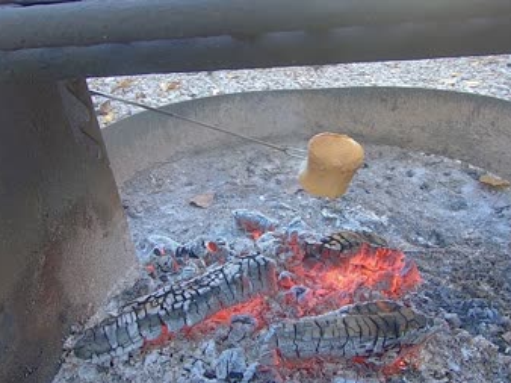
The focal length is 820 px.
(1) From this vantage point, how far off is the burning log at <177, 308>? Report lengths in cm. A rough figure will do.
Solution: 75 centimetres
